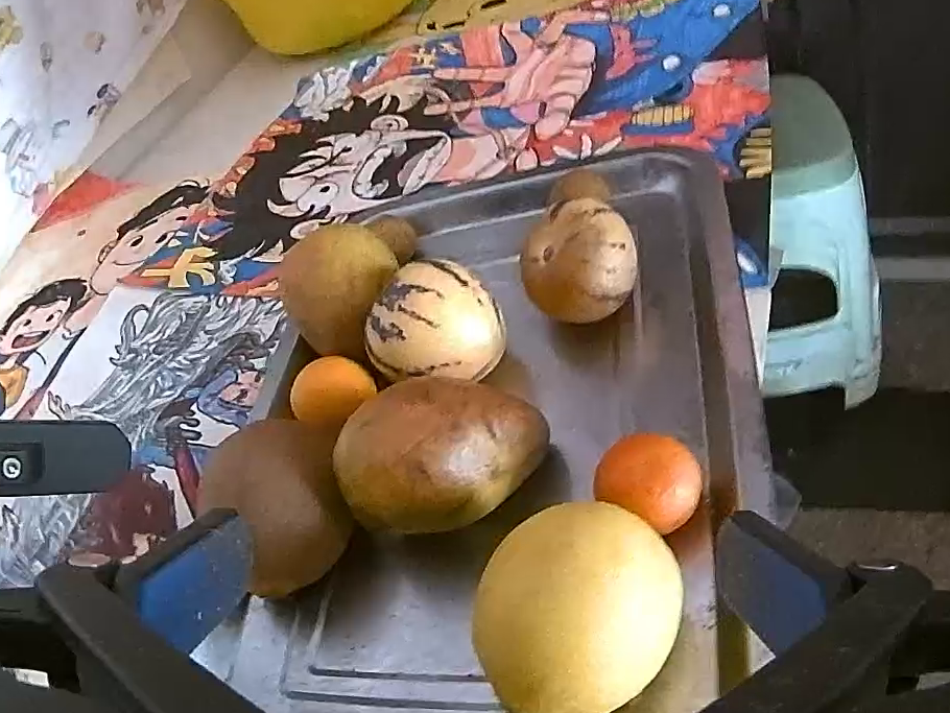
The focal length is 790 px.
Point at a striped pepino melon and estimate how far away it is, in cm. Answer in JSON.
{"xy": [432, 332], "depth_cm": 28.8}
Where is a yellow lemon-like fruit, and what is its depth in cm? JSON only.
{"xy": [576, 609], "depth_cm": 18.2}
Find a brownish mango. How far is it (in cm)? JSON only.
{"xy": [437, 453], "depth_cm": 23.9}
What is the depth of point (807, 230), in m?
0.806
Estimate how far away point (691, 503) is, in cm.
22.7
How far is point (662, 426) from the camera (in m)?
0.269
